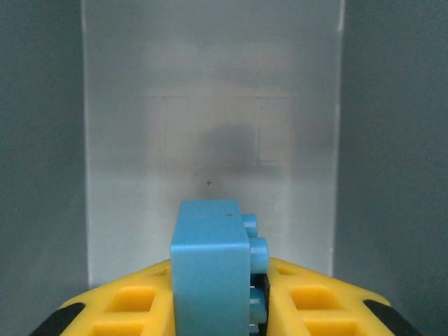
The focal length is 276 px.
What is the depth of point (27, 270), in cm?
10.6
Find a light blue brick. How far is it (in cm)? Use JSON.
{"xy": [210, 262], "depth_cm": 6.4}
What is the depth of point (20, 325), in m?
0.103
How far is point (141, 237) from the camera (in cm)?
14.4
